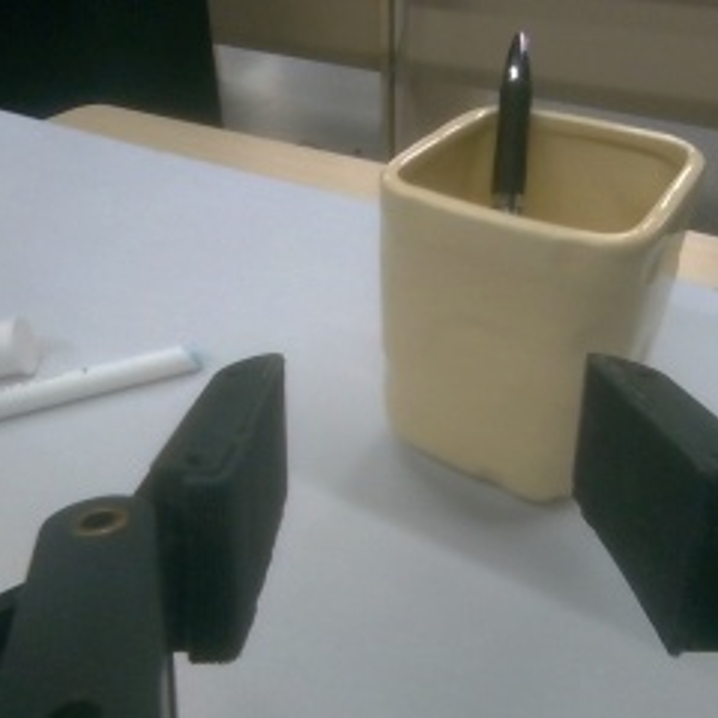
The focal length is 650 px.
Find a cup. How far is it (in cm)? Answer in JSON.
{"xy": [525, 291], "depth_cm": 17.7}
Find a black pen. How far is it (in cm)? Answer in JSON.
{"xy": [516, 82], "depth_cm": 21.9}
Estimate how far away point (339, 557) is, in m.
0.223
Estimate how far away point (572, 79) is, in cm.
148.8
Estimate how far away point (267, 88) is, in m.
2.574
